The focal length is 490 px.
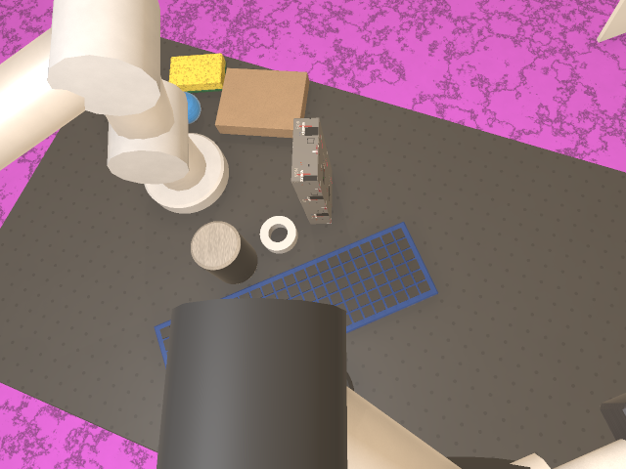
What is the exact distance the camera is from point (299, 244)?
32.38 inches

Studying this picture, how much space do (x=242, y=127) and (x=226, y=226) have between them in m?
0.23

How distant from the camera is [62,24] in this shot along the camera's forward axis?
1.676 ft

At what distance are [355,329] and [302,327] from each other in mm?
542

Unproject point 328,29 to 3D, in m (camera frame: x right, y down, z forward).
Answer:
(0.055, -0.724, 1.739)

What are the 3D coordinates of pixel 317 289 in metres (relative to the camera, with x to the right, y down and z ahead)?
(0.008, 0.087, 0.778)

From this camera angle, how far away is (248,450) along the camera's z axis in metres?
0.21

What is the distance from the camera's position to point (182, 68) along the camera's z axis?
3.034ft

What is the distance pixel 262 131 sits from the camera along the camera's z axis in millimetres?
876

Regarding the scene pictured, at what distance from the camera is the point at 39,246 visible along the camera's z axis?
34.93 inches

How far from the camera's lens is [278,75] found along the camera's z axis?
891 mm

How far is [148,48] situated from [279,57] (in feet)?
4.17

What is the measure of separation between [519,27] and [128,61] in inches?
60.56

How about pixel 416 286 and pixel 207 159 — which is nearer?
pixel 416 286

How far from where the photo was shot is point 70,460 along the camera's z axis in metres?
1.42

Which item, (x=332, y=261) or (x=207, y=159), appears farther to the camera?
(x=207, y=159)

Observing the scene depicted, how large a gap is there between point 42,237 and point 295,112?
1.604 ft

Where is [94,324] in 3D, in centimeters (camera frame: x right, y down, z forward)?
(-35.3, 14.7, 83.0)

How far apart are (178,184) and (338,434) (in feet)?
2.13

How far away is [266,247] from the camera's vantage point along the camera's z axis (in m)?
0.81
